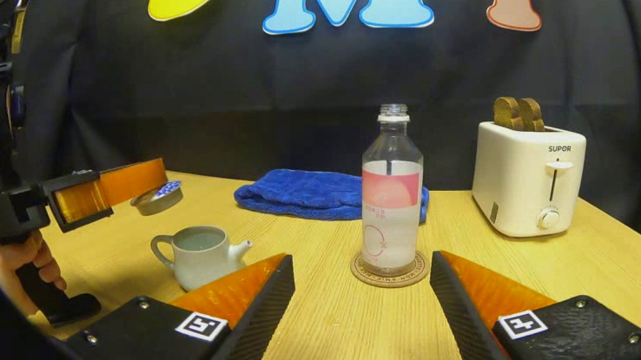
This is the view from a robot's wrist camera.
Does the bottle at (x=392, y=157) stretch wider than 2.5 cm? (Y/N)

Y

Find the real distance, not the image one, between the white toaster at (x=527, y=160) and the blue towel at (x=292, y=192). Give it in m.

0.341 m

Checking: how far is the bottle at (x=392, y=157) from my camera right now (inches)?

8.9 in

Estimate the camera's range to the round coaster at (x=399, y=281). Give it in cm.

23.6 cm

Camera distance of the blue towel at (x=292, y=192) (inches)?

16.5 in

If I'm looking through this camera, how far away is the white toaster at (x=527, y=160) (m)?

0.282 m

